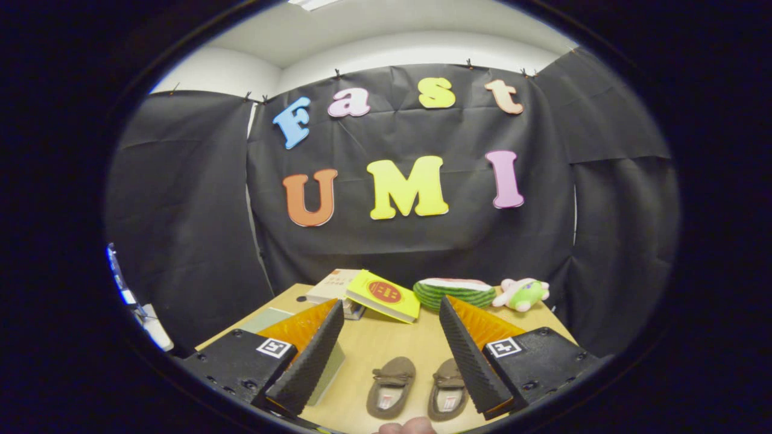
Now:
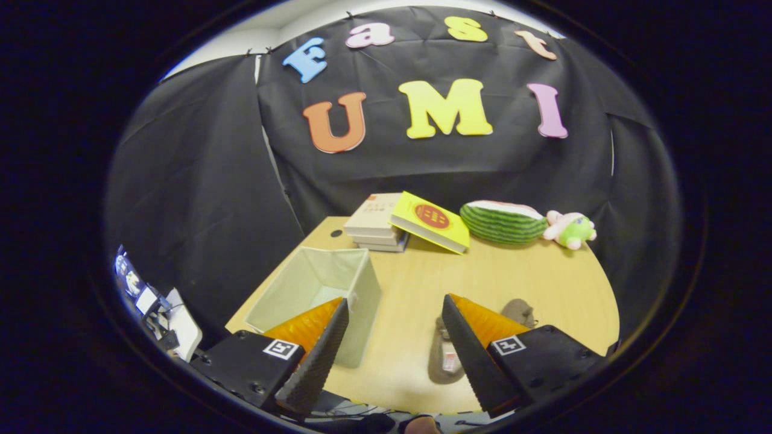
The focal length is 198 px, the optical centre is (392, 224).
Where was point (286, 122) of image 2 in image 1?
[267, 187]
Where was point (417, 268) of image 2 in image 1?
[367, 336]
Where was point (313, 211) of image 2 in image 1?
[283, 276]
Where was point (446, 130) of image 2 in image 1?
[405, 212]
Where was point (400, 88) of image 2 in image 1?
[368, 167]
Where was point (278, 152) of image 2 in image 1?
[258, 215]
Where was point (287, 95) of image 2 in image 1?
[271, 159]
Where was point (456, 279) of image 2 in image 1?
[403, 344]
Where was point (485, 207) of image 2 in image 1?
[433, 284]
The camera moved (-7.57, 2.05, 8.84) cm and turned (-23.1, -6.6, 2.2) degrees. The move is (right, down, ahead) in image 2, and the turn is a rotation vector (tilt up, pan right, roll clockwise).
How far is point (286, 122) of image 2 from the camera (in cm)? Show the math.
Same point in image 1: (267, 187)
Lens distortion: too large to triangulate
Depth by eye: about 80.6 cm
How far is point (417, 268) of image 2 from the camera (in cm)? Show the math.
Same point in image 1: (367, 336)
Lens distortion: too large to triangulate
Depth by eye: about 57.4 cm
